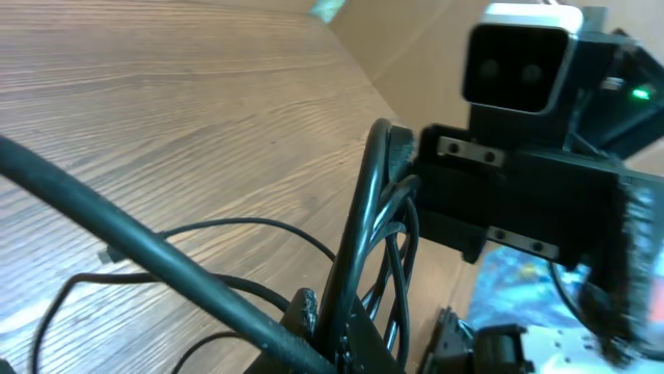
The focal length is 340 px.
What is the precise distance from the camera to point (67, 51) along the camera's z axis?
0.415 meters

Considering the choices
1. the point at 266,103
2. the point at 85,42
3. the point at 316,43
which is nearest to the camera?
the point at 85,42

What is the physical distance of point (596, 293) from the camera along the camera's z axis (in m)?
0.137

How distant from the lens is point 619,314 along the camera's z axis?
0.109 m

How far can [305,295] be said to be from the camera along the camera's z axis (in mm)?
87

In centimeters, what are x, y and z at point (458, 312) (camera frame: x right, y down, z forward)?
(24.8, 24.7, 66.7)

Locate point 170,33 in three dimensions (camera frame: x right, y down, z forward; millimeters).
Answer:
(-265, -251, 547)

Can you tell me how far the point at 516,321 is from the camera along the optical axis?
1.016 metres

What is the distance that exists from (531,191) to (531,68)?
0.063m

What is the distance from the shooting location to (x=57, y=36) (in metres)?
0.416

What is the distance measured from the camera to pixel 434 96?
902mm

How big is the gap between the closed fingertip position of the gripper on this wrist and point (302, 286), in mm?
383

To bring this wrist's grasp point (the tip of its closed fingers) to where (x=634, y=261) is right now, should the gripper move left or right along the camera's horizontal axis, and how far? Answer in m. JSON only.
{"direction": "right", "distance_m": 0.105}

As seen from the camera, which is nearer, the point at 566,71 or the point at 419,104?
the point at 566,71

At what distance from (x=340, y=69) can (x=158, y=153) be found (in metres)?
0.593

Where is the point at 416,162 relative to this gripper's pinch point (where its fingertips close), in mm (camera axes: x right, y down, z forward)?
(53, -49, 114)

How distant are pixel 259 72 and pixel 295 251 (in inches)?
14.49

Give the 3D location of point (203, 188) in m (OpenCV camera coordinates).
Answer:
(-0.169, 0.001, 0.441)

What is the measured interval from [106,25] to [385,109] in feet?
2.174

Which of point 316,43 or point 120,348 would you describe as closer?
point 120,348

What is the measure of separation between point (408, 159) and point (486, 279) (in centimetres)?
98.9

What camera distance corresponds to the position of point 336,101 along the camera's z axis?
2.579 feet

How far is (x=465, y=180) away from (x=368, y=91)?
2.565ft

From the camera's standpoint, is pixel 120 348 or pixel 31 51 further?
pixel 31 51

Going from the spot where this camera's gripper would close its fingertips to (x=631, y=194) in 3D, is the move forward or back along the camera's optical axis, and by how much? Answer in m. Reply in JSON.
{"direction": "forward", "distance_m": 0.042}

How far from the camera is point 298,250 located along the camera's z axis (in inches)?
19.26

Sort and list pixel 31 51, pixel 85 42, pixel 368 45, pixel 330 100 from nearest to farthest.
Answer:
1. pixel 31 51
2. pixel 85 42
3. pixel 330 100
4. pixel 368 45
